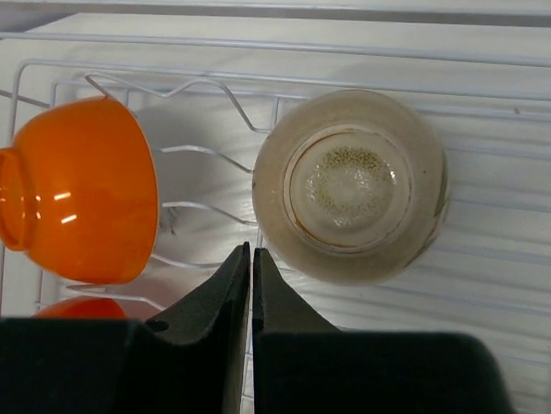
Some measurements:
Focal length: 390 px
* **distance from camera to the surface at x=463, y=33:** 24.6 centimetres
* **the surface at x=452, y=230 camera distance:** 25.3 centimetres
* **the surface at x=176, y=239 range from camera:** 29.4 centimetres
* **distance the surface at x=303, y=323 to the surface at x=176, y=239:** 22.6 centimetres
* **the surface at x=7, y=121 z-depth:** 31.8 centimetres
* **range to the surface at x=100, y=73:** 29.5 centimetres
